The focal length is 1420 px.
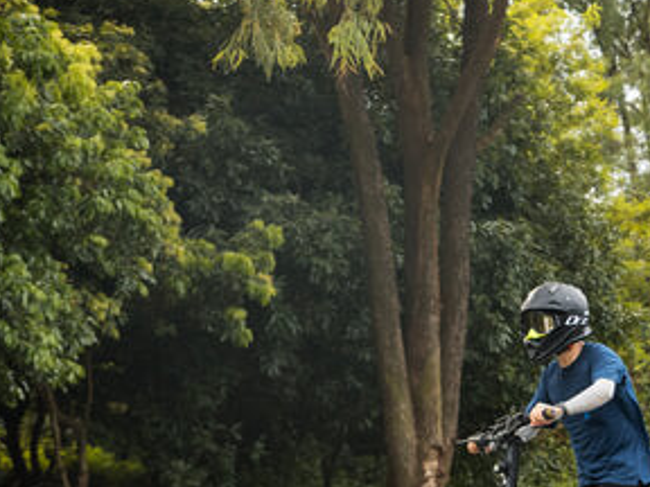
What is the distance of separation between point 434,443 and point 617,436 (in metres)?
11.0

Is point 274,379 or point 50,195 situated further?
point 274,379

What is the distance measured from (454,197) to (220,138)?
3.08m

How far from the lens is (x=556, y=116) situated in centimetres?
2182

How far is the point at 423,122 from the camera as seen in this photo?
18.0 meters

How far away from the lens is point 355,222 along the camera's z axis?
1848cm

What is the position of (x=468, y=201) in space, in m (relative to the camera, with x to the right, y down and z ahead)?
(1.84, -0.53, 18.26)

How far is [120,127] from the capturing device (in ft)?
51.6

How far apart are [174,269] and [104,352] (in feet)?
8.53

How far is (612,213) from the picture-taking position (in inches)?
1037

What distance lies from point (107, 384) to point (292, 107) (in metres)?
4.50

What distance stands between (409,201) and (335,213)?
1025mm

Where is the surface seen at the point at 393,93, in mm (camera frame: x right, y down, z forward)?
(926, -2014, 19257)

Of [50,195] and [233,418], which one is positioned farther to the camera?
[233,418]

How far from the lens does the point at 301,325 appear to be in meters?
18.3

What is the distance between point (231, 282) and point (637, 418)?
1026cm

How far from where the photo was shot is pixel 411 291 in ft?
59.1

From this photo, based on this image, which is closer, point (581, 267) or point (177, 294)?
point (177, 294)

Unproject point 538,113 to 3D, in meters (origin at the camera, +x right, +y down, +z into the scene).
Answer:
(3.10, -1.88, 20.79)

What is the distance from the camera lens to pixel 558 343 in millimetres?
6926

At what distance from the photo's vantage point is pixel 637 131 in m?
38.9
